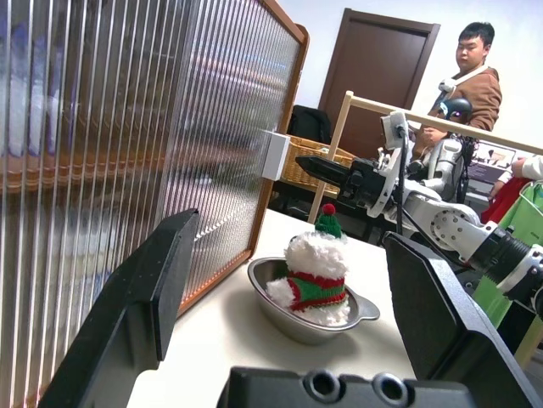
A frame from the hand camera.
The distance between the lens and the point at column 172, row 286 is 8 centimeters.
Taking depth into account, the point at column 223, row 289 and the point at column 172, row 286 are 36 centimeters apart.
In camera coordinates, the point at column 165, row 161 has a depth of 24 centimeters.
A string stretched from the point at column 411, row 186 to the point at column 418, row 275 would measure 37 centimeters.
From where the picture was taken, the point at column 418, row 275 is about 9 centimeters away.
The point at column 357, row 357 lies at a distance from the point at column 138, row 125 of about 32 centimeters.
From the lens, the point at column 138, row 125 is about 21 centimeters away.
